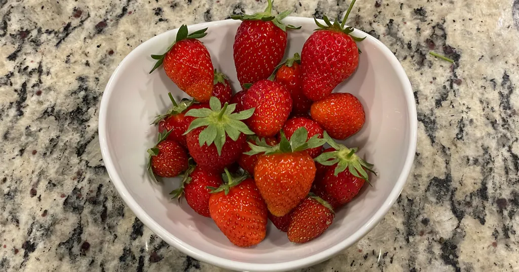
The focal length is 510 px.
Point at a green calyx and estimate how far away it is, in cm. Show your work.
Pixel: (287, 144)
Edges: (244, 153), (323, 139)
Span in pixels = sqrt((323 - 244)**2 + (153 - 139)**2) = 80 px
True span ~ 3.8 cm
Distance = focal length * true span / span in pixels = 510 * 3.8 / 80 = 24.2 cm
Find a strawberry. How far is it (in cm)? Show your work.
Pixel: (285, 171)
Edges: (271, 212), (300, 127)
Span in pixels = sqrt((300 - 271)**2 + (212 - 127)**2) = 90 px
True span ~ 4.2 cm
Distance = focal length * true span / span in pixels = 510 * 4.2 / 90 = 23.8 cm
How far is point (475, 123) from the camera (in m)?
0.317
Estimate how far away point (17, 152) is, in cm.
31.7
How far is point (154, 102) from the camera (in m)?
0.288
